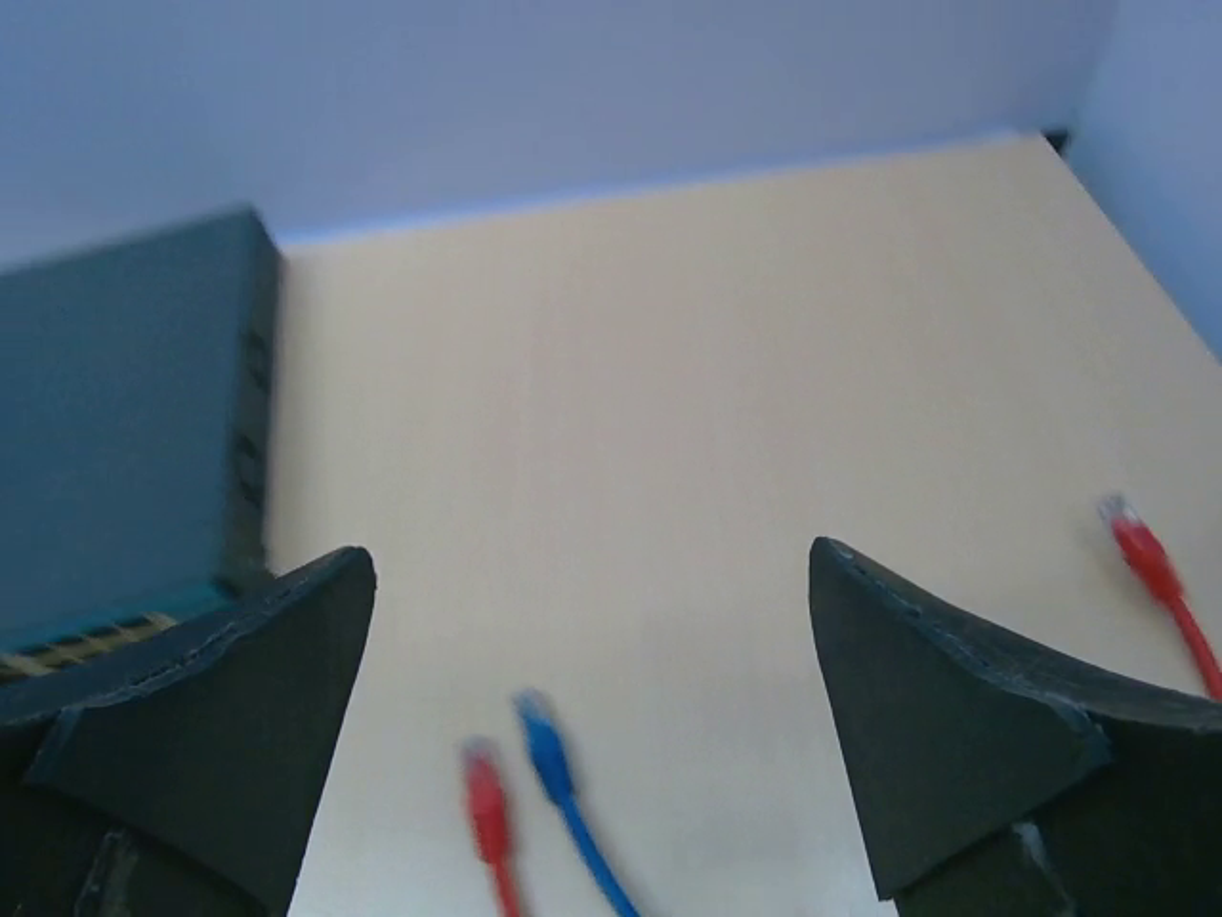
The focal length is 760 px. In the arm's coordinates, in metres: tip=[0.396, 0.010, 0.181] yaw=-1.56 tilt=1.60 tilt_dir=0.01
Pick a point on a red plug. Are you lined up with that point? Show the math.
Red plug: at (485, 793)
Spot straight below the gripper: (669, 810)
Gap right in the picture ≈ -0.065 m
Gap up in the picture ≈ 0.006 m
Picture right, in the arm's axes = (cos(yaw), sin(yaw)) = (cos(-1.56), sin(-1.56)) = (0.011, -1.000)
Picture up, in the arm's axes = (-sin(yaw), cos(yaw)) = (1.000, 0.011)
Move = gap right × picture right + gap up × picture up = -0.065 × (0.011, -1.000) + 0.006 × (1.000, 0.011) = (0.005, 0.065) m
Target = tip + move = (0.396, 0.010) + (0.005, 0.065) = (0.401, 0.075) m
Distance to move = √(0.005² + 0.065²) = 0.065 m
Lined up (within 0.02 m)? 0.065 ≥ 0.02, so no
